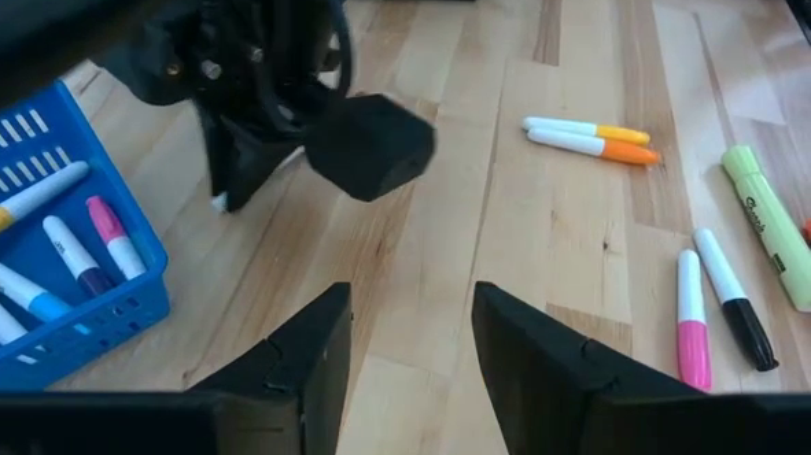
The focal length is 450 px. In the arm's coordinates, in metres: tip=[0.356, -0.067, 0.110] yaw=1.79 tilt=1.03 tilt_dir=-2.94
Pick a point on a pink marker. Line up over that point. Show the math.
Pink marker: at (693, 352)
Spot straight below the gripper: (390, 432)
Gap right in the image ≈ 0.153 m
Gap up in the image ≈ 0.035 m
Image right, in the arm's axes = (cos(yaw), sin(yaw)) = (cos(1.79), sin(1.79)) = (-0.217, 0.976)
Image up, in the arm's axes = (-sin(yaw), cos(yaw)) = (-0.976, -0.217)
Move = gap right × image right + gap up × image up = 0.153 × (-0.217, 0.976) + 0.035 × (-0.976, -0.217) = (-0.067, 0.142) m
Target = tip + move = (0.356, -0.067) + (-0.067, 0.142) = (0.289, 0.075) m
Length of the move = √((-0.067)² + 0.142²) = 0.157 m
Already lined up (within 0.02 m)? 0.157 ≥ 0.02, so no
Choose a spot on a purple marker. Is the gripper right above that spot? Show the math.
Purple marker: at (89, 276)
Spot straight below the gripper: (390, 432)
Gap right in the image ≈ -0.151 m
Gap up in the image ≈ 0.066 m
Image right, in the arm's axes = (cos(yaw), sin(yaw)) = (cos(1.79), sin(1.79)) = (-0.217, 0.976)
Image up, in the arm's axes = (-sin(yaw), cos(yaw)) = (-0.976, -0.217)
Move = gap right × image right + gap up × image up = -0.151 × (-0.217, 0.976) + 0.066 × (-0.976, -0.217) = (-0.032, -0.162) m
Target = tip + move = (0.356, -0.067) + (-0.032, -0.162) = (0.324, -0.229) m
Length of the move = √((-0.032)² + (-0.162)²) = 0.165 m
Lined up (within 0.02 m)? 0.165 ≥ 0.02, so no
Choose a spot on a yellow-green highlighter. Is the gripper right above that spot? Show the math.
Yellow-green highlighter: at (773, 224)
Spot straight below the gripper: (390, 432)
Gap right in the image ≈ 0.237 m
Gap up in the image ≈ 0.115 m
Image right, in the arm's axes = (cos(yaw), sin(yaw)) = (cos(1.79), sin(1.79)) = (-0.217, 0.976)
Image up, in the arm's axes = (-sin(yaw), cos(yaw)) = (-0.976, -0.217)
Move = gap right × image right + gap up × image up = 0.237 × (-0.217, 0.976) + 0.115 × (-0.976, -0.217) = (-0.164, 0.206) m
Target = tip + move = (0.356, -0.067) + (-0.164, 0.206) = (0.192, 0.139) m
Length of the move = √((-0.164)² + 0.206²) = 0.263 m
Lined up (within 0.02 m)? 0.263 ≥ 0.02, so no
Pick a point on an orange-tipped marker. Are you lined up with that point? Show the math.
Orange-tipped marker: at (614, 150)
Spot straight below the gripper: (390, 432)
Gap right in the image ≈ 0.157 m
Gap up in the image ≈ 0.177 m
Image right, in the arm's axes = (cos(yaw), sin(yaw)) = (cos(1.79), sin(1.79)) = (-0.217, 0.976)
Image up, in the arm's axes = (-sin(yaw), cos(yaw)) = (-0.976, -0.217)
Move = gap right × image right + gap up × image up = 0.157 × (-0.217, 0.976) + 0.177 × (-0.976, -0.217) = (-0.207, 0.115) m
Target = tip + move = (0.356, -0.067) + (-0.207, 0.115) = (0.149, 0.048) m
Length of the move = √((-0.207)² + 0.115²) = 0.237 m
Lined up (within 0.02 m)? 0.237 ≥ 0.02, so no
